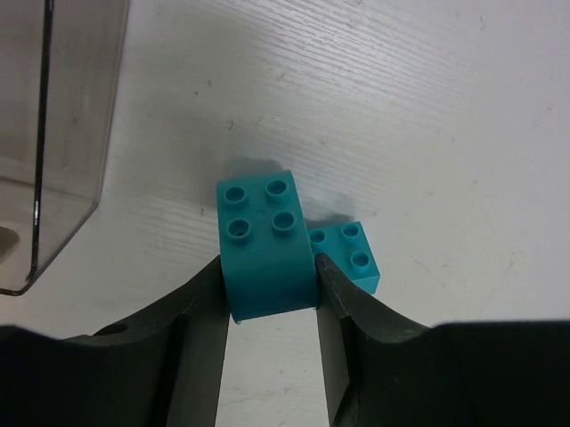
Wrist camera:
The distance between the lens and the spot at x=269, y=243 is 129 millimeters.
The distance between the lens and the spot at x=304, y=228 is 133 millimeters.
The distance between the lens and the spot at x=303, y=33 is 141 millimeters.
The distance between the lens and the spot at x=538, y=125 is 174 millimeters.
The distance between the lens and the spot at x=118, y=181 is 157 millimeters.
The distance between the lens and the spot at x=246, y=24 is 137 millimeters.
